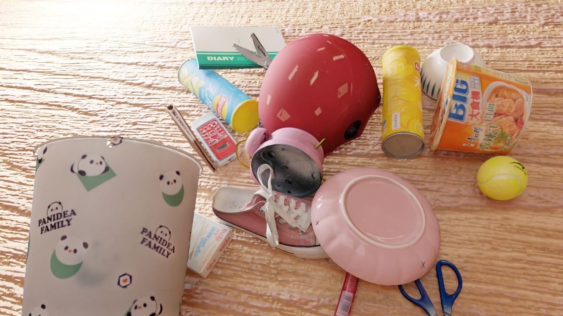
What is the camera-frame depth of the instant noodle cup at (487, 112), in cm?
62.9
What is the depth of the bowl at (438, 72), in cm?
73.7
